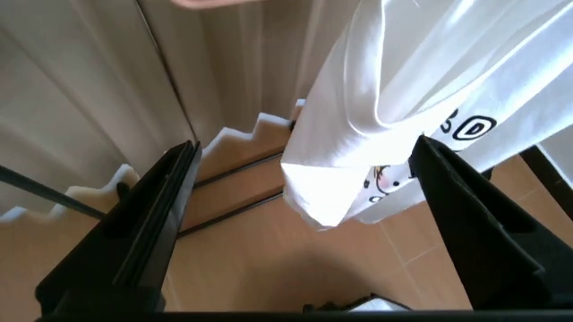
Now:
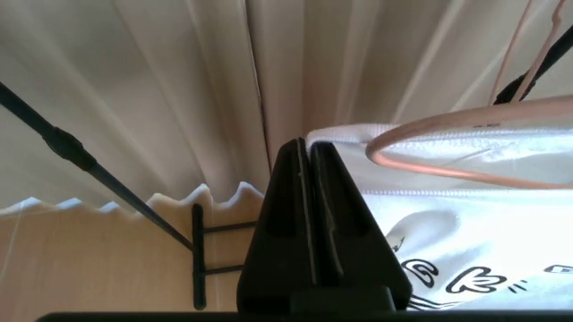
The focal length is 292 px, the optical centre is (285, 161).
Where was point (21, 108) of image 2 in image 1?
out of view
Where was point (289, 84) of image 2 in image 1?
[189, 35]
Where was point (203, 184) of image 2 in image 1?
[124, 164]
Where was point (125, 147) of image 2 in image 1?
[12, 137]
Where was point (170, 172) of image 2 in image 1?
[81, 158]
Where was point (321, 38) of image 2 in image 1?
out of view
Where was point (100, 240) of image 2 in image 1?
[16, 252]
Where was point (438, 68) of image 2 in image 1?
[334, 2]
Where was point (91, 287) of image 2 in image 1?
[20, 304]
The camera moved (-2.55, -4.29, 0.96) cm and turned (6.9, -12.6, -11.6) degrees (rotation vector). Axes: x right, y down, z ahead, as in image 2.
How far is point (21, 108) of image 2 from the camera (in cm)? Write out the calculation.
Same point in image 1: out of view, so can't triangulate
Depth by eye: about 35.2 cm
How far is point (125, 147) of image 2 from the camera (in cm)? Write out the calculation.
Same point in image 1: (12, 137)
Lens distortion: too large to triangulate
Depth by eye: about 85.5 cm
